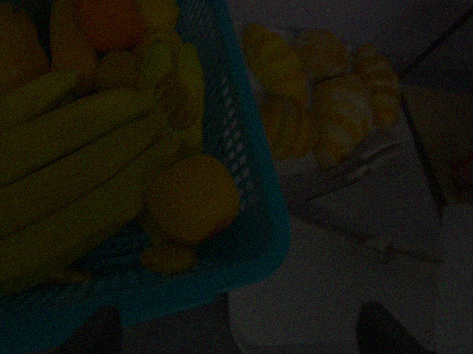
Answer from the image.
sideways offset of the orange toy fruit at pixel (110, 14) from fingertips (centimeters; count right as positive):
-11.2
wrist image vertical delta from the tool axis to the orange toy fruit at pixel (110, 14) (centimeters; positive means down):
-6.3
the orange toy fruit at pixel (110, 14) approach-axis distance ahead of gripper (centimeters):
25.3
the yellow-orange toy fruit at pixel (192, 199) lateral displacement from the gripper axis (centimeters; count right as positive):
-2.6
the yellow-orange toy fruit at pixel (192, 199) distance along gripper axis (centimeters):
11.6
